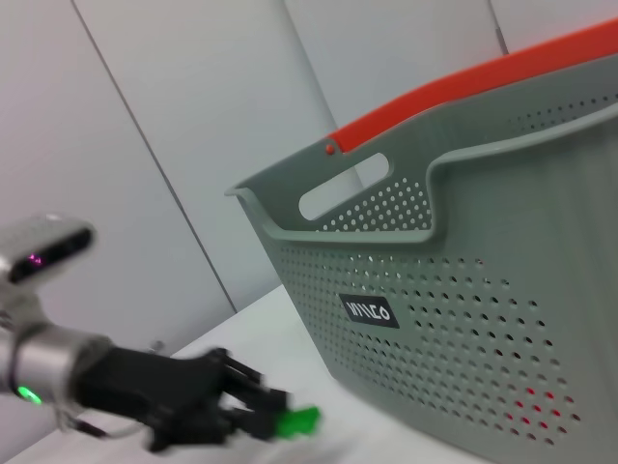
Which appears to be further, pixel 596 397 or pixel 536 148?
pixel 596 397

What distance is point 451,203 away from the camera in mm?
260

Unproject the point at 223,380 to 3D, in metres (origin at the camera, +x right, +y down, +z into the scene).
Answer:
(-0.063, 0.101, 0.403)

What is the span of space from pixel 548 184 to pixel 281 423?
24.8 cm

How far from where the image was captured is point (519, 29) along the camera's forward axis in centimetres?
51.5

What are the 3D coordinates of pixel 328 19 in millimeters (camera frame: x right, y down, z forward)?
(18, -282, 778)

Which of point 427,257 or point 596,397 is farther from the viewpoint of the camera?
point 427,257

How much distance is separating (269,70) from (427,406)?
625 millimetres

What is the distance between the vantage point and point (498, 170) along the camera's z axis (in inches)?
9.09

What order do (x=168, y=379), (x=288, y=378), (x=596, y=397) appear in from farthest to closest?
(x=288, y=378) > (x=168, y=379) > (x=596, y=397)

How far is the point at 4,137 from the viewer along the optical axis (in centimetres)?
72.6

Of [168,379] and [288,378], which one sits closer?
[168,379]

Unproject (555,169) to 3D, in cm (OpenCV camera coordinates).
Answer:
(8.8, -2.3, 21.6)

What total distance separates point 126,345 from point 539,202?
27.21 inches

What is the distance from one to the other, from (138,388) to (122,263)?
1.494 ft

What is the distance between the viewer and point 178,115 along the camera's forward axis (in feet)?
2.694

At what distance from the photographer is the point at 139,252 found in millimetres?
810

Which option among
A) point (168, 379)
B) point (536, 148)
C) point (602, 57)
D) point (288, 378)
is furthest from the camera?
point (288, 378)

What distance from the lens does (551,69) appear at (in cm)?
48.2

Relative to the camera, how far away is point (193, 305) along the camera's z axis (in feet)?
2.789

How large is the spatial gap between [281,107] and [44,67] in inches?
12.73

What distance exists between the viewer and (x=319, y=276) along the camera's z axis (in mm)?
416

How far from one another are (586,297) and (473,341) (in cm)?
7.9
